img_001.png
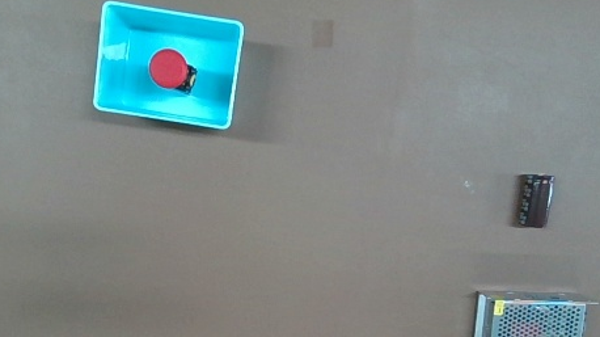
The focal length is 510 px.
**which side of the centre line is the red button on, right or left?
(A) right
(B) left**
B

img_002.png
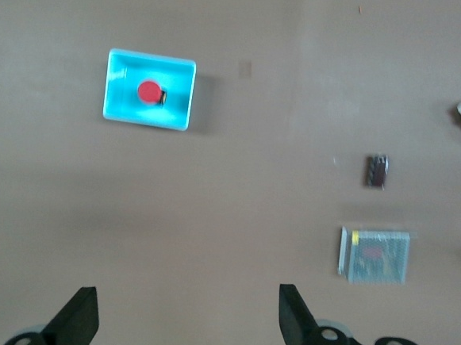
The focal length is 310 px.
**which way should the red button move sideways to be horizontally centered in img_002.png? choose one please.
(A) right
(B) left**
A

